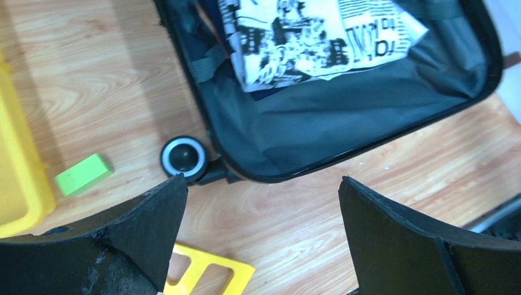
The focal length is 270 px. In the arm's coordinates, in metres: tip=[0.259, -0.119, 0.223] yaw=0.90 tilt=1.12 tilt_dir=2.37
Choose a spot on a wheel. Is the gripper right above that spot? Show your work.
Wheel: at (183, 152)
Spot straight below the gripper: (229, 196)
Offset right in the image: about -0.058 m
Offset up in the image: about 0.046 m
Image right, in the arm's axes = (cos(yaw), sin(yaw)) = (cos(0.90), sin(0.90)) = (0.622, 0.783)
Image up, in the arm's axes = (-sin(yaw), cos(yaw)) = (-0.783, 0.622)
Move = offset right * image right + offset up * image up = -0.058 * (0.622, 0.783) + 0.046 * (-0.783, 0.622) = (-0.072, -0.017) m
Goal = tip + move = (0.259, -0.119) + (-0.072, -0.017) = (0.187, -0.136) m
Distance to move = sqrt((-0.072)^2 + (-0.017)^2) = 0.074 m
Lined up (within 0.02 m)? 0.074 >= 0.02, so no
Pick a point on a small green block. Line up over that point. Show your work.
Small green block: at (80, 177)
Spot straight below the gripper: (229, 196)
Offset right in the image: about -0.168 m
Offset up in the image: about 0.015 m
Image right, in the arm's axes = (cos(yaw), sin(yaw)) = (cos(0.90), sin(0.90)) = (0.622, 0.783)
Image up, in the arm's axes = (-sin(yaw), cos(yaw)) = (-0.783, 0.622)
Move = offset right * image right + offset up * image up = -0.168 * (0.622, 0.783) + 0.015 * (-0.783, 0.622) = (-0.116, -0.122) m
Goal = tip + move = (0.259, -0.119) + (-0.116, -0.122) = (0.143, -0.241) m
Distance to move = sqrt((-0.116)^2 + (-0.122)^2) = 0.168 m
Lined up already (within 0.02 m)? 0.168 >= 0.02, so no
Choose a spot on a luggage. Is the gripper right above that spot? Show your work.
Luggage: at (282, 135)
Spot straight below the gripper: (229, 196)
Offset right in the image: about 0.065 m
Offset up in the image: about 0.079 m
Image right, in the arm's axes = (cos(yaw), sin(yaw)) = (cos(0.90), sin(0.90)) = (0.622, 0.783)
Image up, in the arm's axes = (-sin(yaw), cos(yaw)) = (-0.783, 0.622)
Move = offset right * image right + offset up * image up = 0.065 * (0.622, 0.783) + 0.079 * (-0.783, 0.622) = (-0.021, 0.100) m
Goal = tip + move = (0.259, -0.119) + (-0.021, 0.100) = (0.238, -0.019) m
Distance to move = sqrt((-0.021)^2 + 0.100^2) = 0.102 m
Lined up (within 0.02 m)? 0.102 >= 0.02, so no
